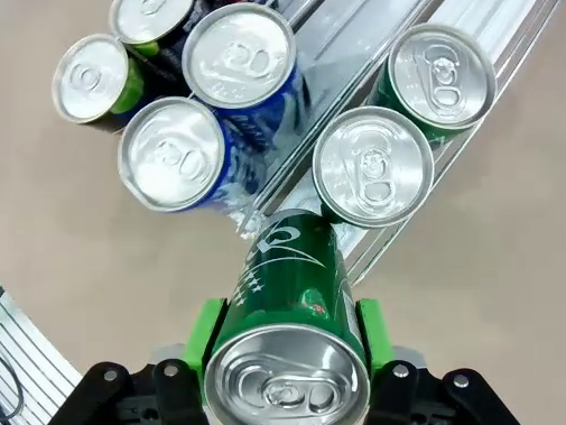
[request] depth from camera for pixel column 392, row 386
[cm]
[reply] The camera is separated from pixel column 392, row 386 by 9.3 cm.
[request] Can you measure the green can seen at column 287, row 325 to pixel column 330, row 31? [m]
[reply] Taking depth into account, the green can seen at column 287, row 325 and pixel column 330, row 31 are 0.269 m apart.
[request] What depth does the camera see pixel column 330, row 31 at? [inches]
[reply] The camera is separated from pixel column 330, row 31 by 11.9 in.
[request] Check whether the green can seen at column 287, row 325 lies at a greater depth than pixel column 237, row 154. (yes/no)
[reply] No.
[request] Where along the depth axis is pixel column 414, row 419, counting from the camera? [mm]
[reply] The distance between the lens and pixel column 414, row 419 is 95 mm.
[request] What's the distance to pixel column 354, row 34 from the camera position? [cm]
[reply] Pixel column 354, row 34 lies at roughly 29.9 cm from the camera.
